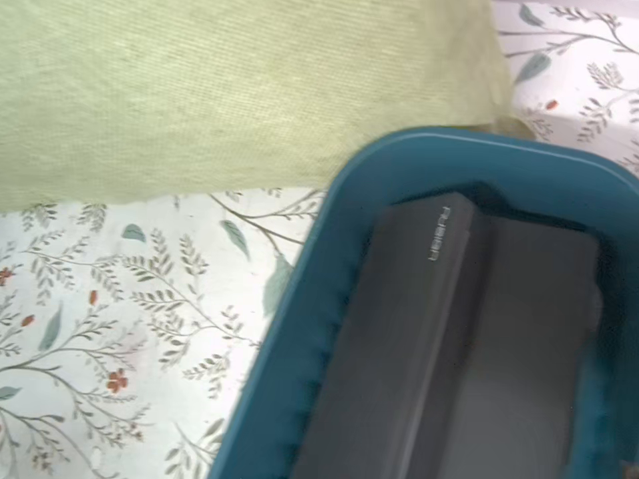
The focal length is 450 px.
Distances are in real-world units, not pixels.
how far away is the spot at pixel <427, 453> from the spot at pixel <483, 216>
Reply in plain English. They're about 0.112 m apart.
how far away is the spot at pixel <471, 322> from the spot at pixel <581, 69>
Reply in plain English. They're about 0.193 m apart.
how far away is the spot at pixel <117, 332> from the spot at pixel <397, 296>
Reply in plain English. They're about 0.208 m apart.
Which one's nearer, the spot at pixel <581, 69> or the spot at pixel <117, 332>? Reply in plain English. That's the spot at pixel <581, 69>.
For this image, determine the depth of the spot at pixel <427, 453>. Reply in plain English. 0.195 m from the camera.
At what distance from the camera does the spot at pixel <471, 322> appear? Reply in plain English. Somewhere near 0.217 m.
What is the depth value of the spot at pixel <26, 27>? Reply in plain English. I'd estimate 0.215 m.
